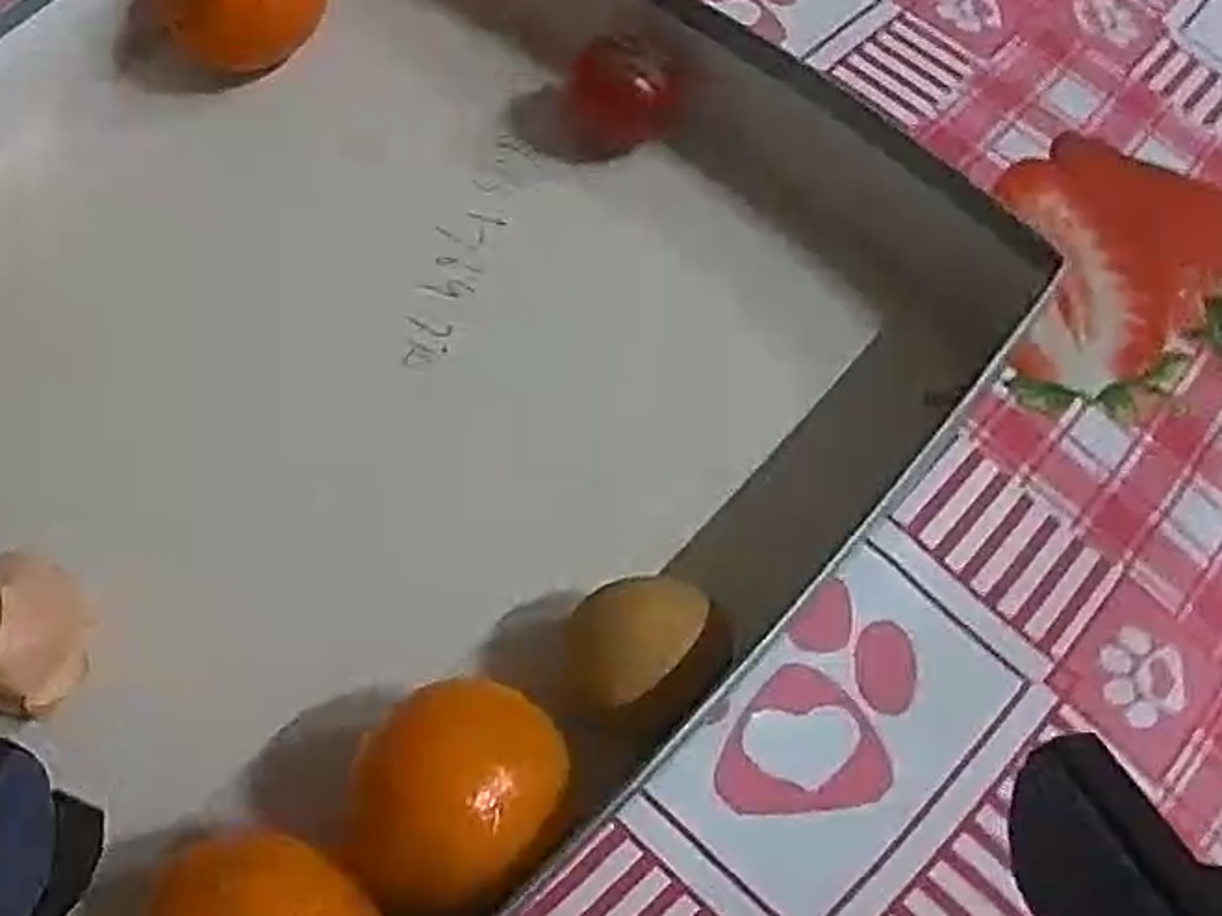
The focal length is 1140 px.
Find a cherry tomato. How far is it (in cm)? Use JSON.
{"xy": [622, 97], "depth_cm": 22.7}
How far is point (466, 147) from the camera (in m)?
0.240
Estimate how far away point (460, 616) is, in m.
0.192
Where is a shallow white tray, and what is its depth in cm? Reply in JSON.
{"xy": [332, 373], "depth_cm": 21.6}
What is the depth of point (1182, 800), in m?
0.172
